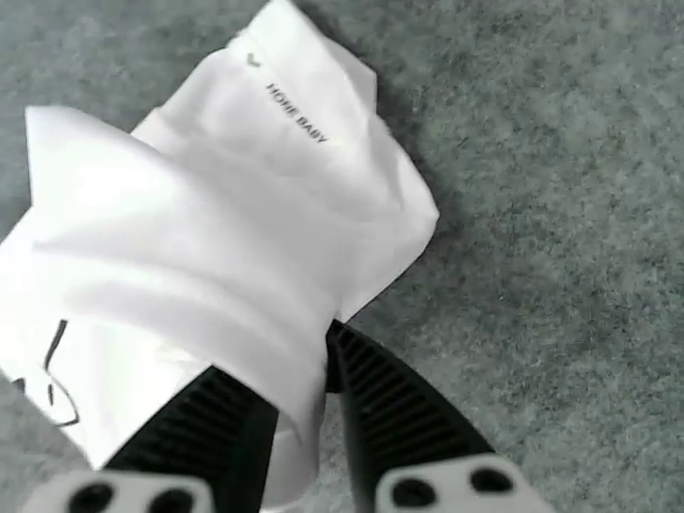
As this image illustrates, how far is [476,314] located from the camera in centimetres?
19.8

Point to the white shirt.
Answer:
(215,214)

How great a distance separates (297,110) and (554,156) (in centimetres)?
9.9

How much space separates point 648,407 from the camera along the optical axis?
199 millimetres

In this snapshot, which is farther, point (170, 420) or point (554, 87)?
point (554, 87)

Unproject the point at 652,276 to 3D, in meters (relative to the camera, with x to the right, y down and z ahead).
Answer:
(0.127, 0.010, 0.192)

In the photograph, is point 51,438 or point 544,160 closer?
point 544,160

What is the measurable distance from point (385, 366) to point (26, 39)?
191 millimetres

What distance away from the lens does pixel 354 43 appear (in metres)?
0.185

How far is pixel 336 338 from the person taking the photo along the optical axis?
121mm

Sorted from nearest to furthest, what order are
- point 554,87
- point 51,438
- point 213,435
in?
point 213,435
point 554,87
point 51,438

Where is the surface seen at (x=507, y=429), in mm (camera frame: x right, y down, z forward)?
(75, 74, 205)

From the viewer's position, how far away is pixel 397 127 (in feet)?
0.618

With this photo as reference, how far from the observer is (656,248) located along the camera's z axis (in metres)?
0.190

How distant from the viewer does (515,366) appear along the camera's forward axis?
0.658 feet

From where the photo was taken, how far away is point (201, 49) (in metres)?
0.188

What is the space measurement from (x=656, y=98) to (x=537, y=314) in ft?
0.303

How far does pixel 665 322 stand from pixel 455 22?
14.3 cm
